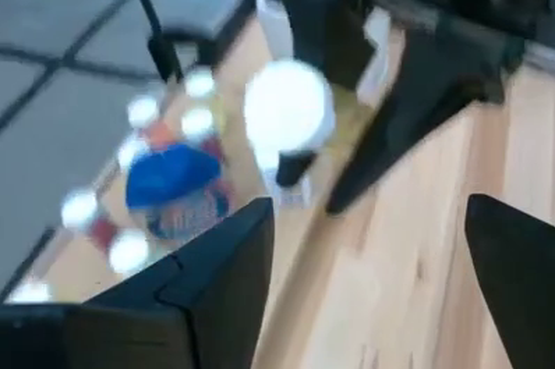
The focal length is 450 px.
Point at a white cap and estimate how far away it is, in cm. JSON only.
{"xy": [287, 106], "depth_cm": 17.1}
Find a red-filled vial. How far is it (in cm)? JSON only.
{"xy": [87, 222], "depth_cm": 33.2}
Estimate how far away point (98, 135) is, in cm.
168.2
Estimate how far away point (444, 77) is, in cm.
14.8
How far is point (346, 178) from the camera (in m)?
0.167
